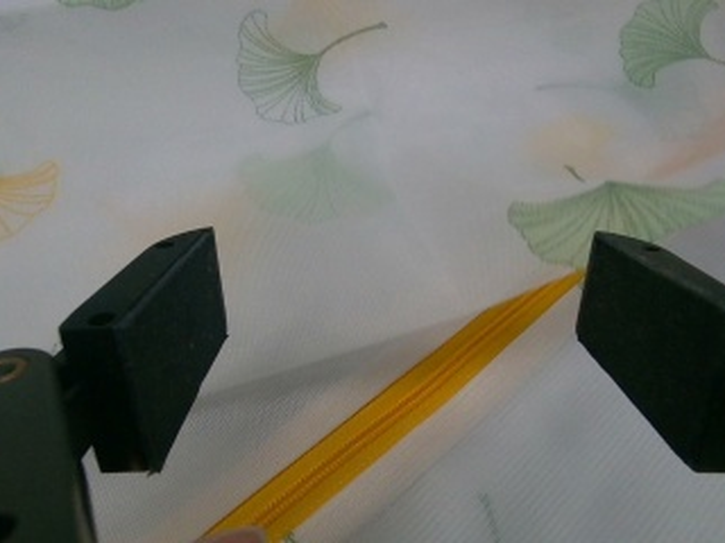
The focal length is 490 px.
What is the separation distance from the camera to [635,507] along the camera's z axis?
0.113 meters

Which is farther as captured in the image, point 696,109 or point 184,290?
point 696,109

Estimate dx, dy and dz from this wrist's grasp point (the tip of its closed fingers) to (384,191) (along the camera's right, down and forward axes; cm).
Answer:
(0.1, -2.2, 5.8)

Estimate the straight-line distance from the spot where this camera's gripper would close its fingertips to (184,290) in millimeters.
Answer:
44

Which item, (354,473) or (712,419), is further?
(354,473)

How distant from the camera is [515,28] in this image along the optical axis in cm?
21.0

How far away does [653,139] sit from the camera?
0.175m

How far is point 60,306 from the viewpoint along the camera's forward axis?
0.145 metres

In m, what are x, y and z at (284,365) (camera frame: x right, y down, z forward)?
(-0.021, 0.025, 0.133)

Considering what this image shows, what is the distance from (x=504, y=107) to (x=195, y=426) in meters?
0.152

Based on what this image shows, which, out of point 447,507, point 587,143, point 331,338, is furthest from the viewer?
point 587,143

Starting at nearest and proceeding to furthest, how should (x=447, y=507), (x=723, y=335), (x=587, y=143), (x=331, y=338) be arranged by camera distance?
(x=723, y=335) → (x=447, y=507) → (x=331, y=338) → (x=587, y=143)

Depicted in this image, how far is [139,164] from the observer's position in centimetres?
17.6

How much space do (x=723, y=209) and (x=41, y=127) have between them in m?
0.244

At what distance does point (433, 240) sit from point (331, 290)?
0.118 ft

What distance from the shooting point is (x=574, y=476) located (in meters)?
0.117

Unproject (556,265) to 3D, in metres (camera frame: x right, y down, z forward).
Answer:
(0.059, -0.002, 0.148)

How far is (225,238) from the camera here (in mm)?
157

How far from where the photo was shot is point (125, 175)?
0.173 meters

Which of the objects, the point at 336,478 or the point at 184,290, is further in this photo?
the point at 336,478

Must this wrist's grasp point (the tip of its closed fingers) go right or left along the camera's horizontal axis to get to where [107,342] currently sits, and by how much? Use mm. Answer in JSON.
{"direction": "left", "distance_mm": 41}

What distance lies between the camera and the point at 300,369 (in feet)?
0.436

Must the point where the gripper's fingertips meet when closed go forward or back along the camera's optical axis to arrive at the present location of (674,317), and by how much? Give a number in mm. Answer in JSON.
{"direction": "back", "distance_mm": 31}

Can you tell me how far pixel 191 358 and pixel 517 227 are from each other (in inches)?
4.30

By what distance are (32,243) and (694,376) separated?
17.9 cm

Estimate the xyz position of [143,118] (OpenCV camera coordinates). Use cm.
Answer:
(-8.3, -5.8, 18.8)

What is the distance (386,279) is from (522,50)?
12.4 cm
